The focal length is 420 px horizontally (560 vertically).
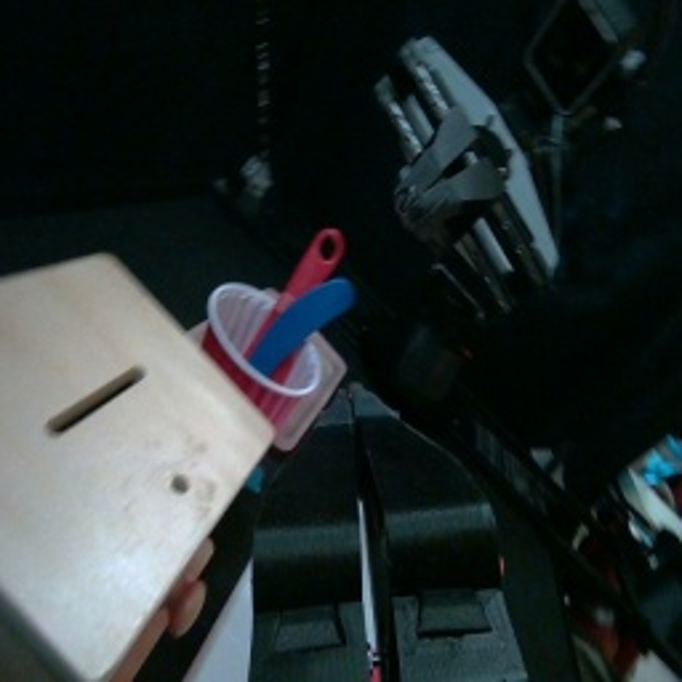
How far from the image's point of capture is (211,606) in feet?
0.87

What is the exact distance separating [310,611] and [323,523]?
1.1 centimetres

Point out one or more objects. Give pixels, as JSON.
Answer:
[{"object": "red toy knife", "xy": [310, 270]}]

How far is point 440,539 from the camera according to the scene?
2.86 inches

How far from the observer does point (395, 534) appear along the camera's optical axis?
0.08 metres

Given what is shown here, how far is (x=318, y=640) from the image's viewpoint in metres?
0.07

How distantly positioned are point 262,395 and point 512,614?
223 millimetres

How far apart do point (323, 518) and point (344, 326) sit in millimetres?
563

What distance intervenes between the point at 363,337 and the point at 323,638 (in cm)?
56.2

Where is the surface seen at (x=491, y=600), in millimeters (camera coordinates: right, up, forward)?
(26, -33, 72)

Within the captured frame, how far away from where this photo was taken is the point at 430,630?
7.0 cm

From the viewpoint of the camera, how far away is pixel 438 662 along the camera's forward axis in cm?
6.6

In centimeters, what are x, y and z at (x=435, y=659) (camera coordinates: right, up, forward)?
(1.5, -3.8, 6.7)

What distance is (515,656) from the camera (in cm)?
6.6

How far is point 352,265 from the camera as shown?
77.3 cm
